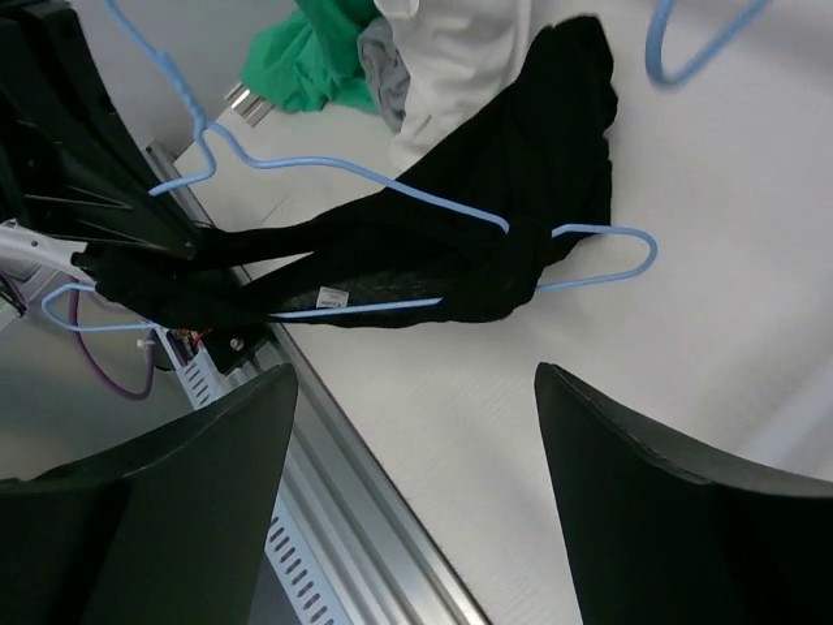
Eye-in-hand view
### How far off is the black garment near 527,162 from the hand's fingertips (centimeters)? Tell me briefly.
Around 30.1 cm to the black garment near 527,162.

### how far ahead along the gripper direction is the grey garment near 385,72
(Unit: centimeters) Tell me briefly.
42.7 cm from the fingertips.

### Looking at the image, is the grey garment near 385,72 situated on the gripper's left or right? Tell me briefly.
From what I can see, left.

